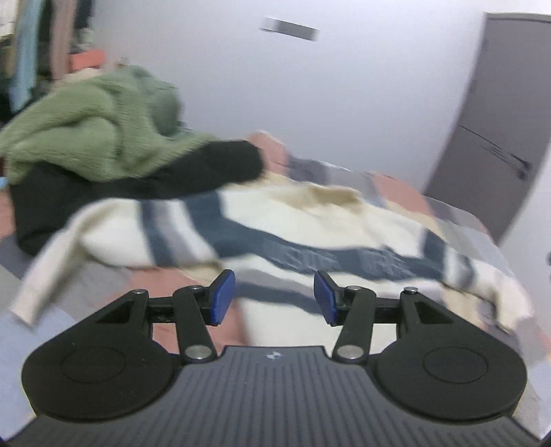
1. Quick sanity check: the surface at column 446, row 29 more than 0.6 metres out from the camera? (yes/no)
yes
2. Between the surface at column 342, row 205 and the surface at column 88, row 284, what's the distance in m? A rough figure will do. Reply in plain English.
Roughly 0.59 metres in a straight line.
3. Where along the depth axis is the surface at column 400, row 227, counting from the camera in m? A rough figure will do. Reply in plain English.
About 0.63 metres.
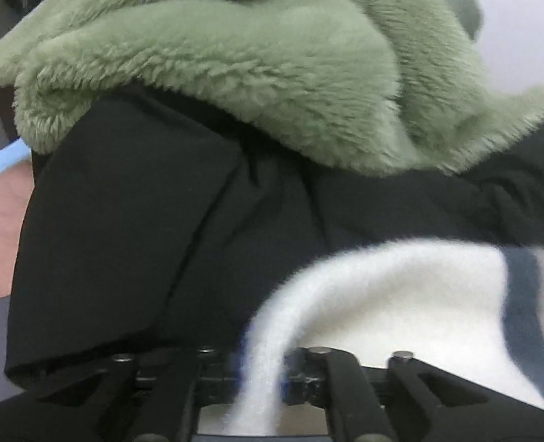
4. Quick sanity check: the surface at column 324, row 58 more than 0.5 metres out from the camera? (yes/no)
no
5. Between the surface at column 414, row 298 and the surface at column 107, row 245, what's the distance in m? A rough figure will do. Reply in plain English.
Roughly 0.15 metres in a straight line.
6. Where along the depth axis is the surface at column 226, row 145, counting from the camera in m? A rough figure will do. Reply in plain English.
About 0.20 metres.
